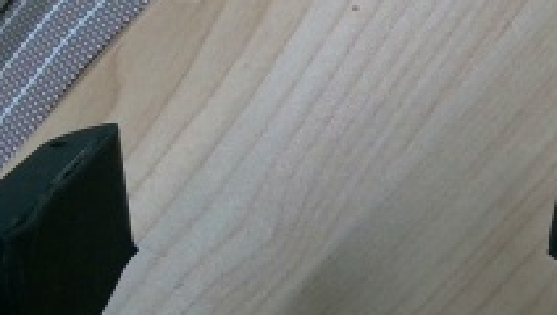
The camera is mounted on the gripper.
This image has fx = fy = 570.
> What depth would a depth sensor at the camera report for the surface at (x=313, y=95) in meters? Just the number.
0.149
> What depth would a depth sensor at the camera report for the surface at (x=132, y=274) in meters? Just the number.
0.149
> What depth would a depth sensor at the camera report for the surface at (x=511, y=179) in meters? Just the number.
0.128
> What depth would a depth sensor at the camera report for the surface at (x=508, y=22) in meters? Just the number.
0.140
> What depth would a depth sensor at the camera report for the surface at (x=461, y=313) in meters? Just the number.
0.122
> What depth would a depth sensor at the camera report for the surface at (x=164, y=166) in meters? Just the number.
0.156
